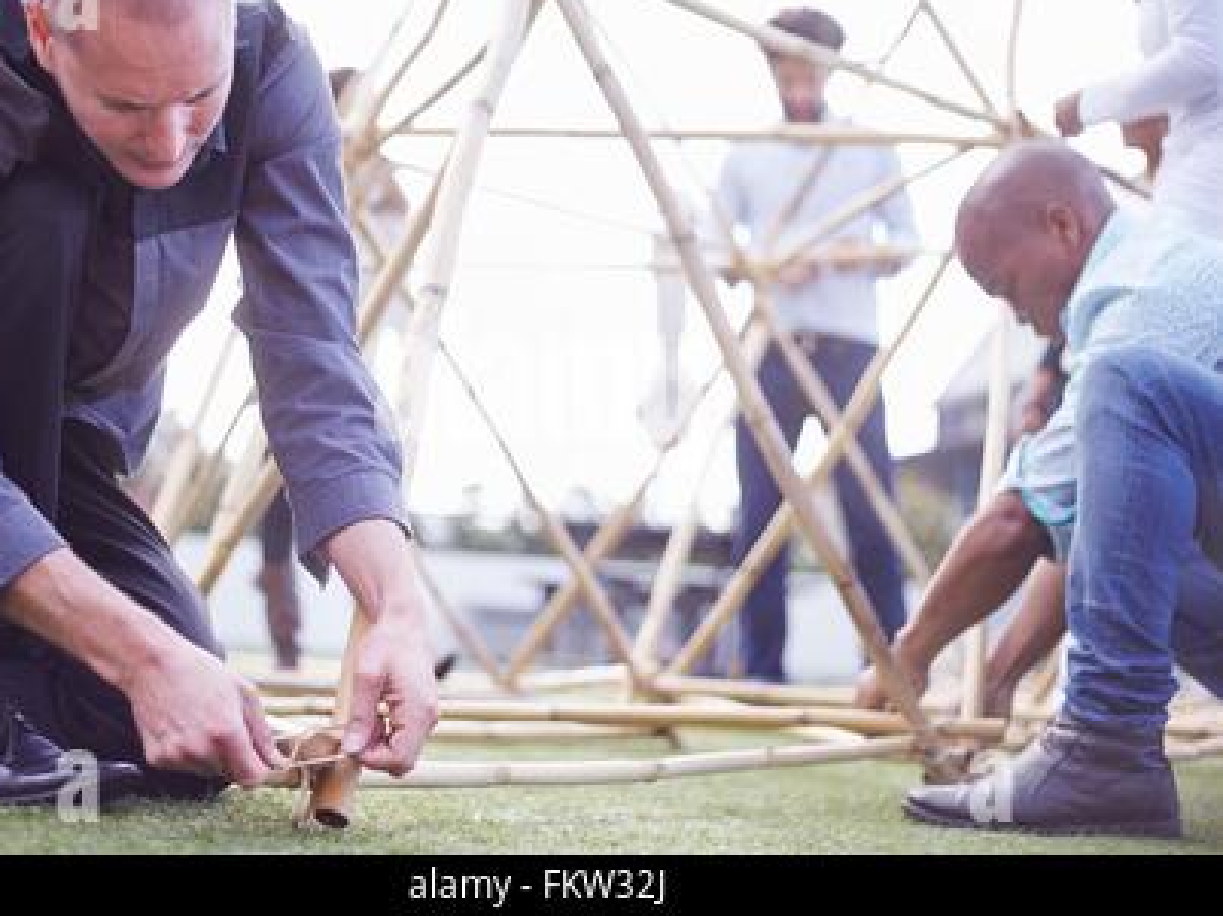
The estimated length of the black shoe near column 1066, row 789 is 34 centimetres.
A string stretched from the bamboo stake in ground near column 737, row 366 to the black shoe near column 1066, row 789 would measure 79 centimetres.
